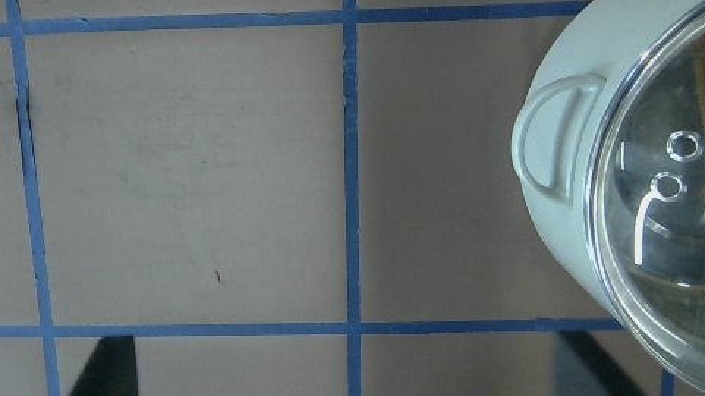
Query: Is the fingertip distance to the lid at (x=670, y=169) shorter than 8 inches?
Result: No
